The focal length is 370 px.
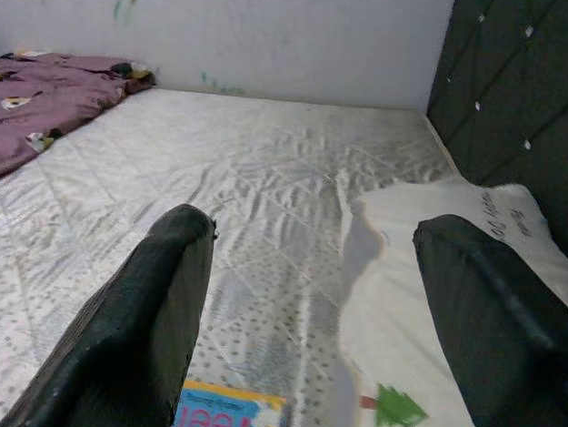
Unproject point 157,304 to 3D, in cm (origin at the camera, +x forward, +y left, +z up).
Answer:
(6.3, 2.1, -1.5)

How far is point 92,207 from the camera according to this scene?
775 millimetres

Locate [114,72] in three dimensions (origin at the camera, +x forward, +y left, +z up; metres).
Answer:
(1.345, 0.618, 0.511)

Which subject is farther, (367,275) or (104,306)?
(367,275)

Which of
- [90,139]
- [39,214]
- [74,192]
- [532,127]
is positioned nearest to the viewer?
[532,127]

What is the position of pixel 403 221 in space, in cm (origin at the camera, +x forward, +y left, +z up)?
(52.8, -16.9, -1.2)

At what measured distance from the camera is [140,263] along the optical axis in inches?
2.74

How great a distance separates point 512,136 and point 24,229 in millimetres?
963

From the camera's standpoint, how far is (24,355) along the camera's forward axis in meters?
0.490

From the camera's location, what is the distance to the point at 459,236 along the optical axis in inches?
3.34

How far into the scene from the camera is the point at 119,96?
51.15 inches

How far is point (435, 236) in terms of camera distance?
93 millimetres

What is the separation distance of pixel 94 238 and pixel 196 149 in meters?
0.413

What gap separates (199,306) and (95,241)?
67.7cm

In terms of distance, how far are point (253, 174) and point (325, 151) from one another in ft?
0.802

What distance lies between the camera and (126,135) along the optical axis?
108.2 cm

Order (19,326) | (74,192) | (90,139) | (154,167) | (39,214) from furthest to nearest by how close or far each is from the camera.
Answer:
(90,139) > (154,167) > (74,192) > (39,214) > (19,326)

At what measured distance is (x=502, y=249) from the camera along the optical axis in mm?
77

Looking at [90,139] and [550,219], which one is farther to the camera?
[90,139]

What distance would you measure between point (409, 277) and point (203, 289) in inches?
14.83

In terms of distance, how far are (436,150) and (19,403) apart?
1.158 metres

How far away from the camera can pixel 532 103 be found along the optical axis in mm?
677

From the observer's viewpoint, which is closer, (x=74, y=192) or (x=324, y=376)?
(x=324, y=376)
